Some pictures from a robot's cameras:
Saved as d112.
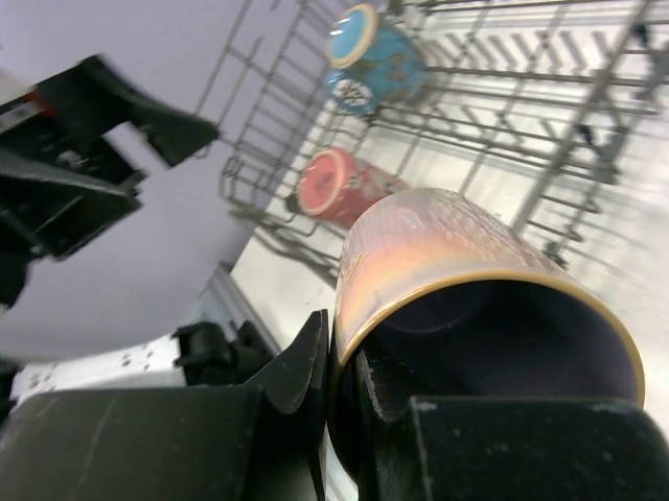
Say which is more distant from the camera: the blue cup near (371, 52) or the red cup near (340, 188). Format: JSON {"answer": "blue cup"}
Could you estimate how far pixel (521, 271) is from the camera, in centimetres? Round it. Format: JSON {"answer_cm": 9}
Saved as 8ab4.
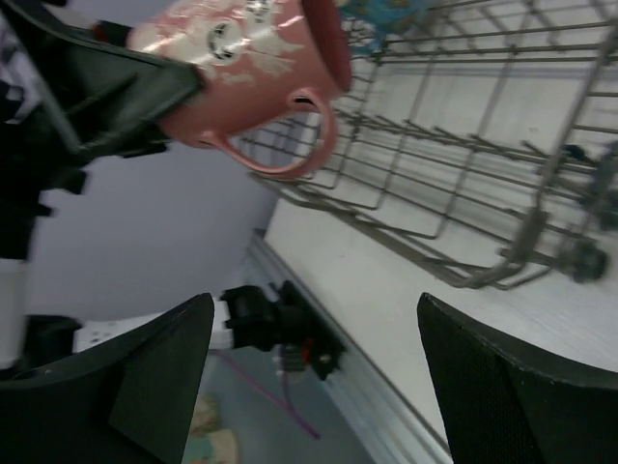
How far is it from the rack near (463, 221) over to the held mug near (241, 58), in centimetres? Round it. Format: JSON {"answer_cm": 33}
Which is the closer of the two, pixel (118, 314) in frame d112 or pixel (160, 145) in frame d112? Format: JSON {"answer": "pixel (160, 145) in frame d112"}
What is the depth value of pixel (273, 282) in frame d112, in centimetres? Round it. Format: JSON {"answer_cm": 73}
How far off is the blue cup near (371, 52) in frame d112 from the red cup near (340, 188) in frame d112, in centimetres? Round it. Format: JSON {"answer_cm": 20}
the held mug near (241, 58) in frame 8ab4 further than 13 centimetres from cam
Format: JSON {"answer": true}
